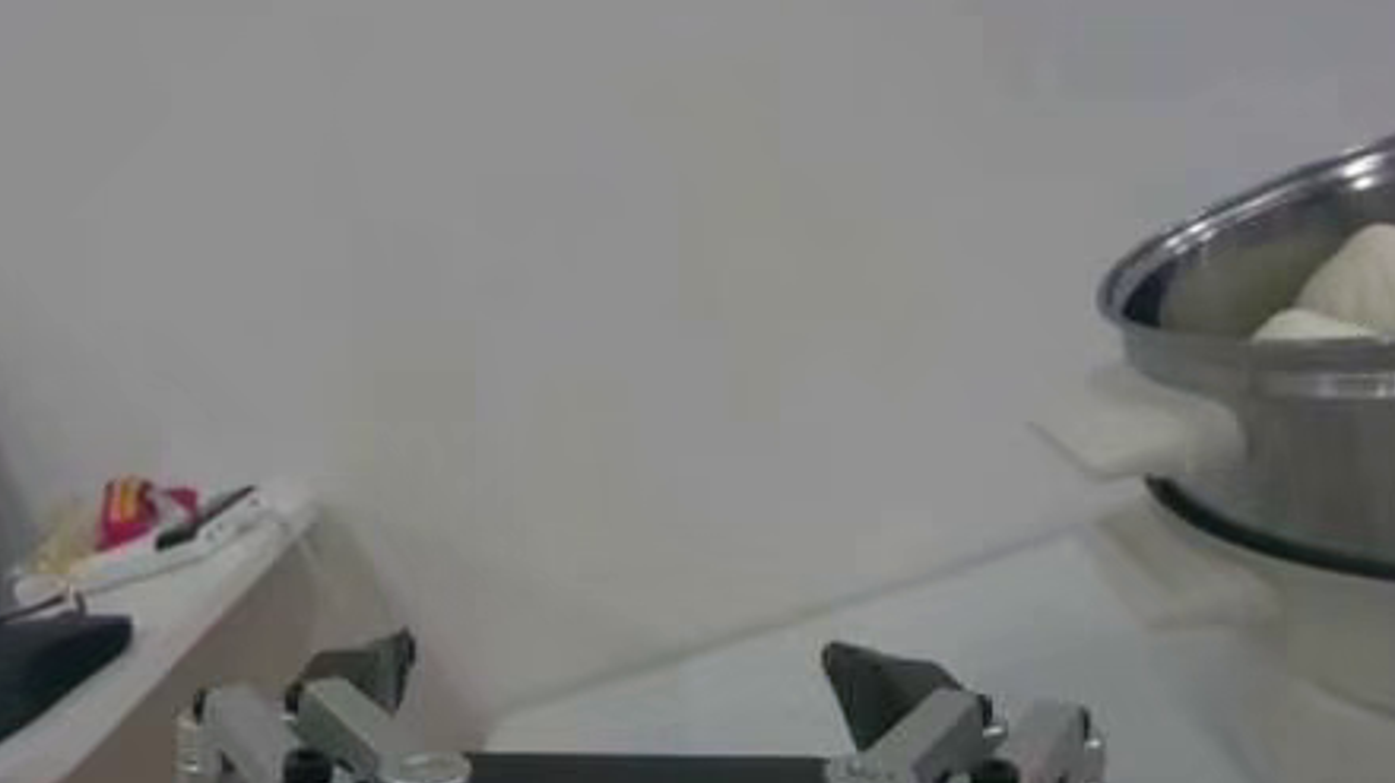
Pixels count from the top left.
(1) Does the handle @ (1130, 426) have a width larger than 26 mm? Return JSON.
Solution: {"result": true}
